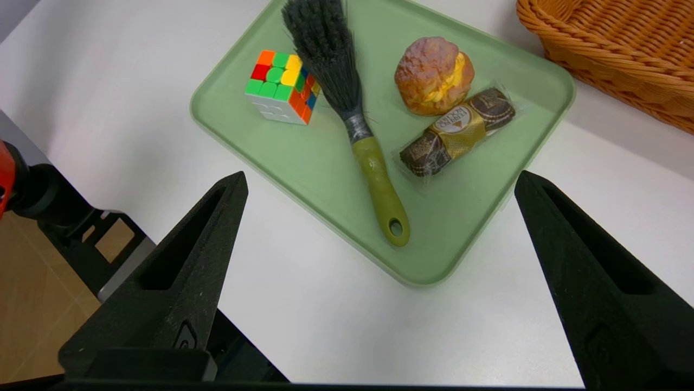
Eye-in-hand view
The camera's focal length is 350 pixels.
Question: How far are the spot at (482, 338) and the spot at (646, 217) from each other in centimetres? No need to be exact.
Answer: 18

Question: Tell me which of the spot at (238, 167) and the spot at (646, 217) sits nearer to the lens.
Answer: spot at (646, 217)

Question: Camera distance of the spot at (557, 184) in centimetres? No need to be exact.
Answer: 33

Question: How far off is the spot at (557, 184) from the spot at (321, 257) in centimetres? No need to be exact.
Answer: 24

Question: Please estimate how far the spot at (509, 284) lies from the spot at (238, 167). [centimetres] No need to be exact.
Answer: 31

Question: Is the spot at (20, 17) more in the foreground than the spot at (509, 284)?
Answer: No

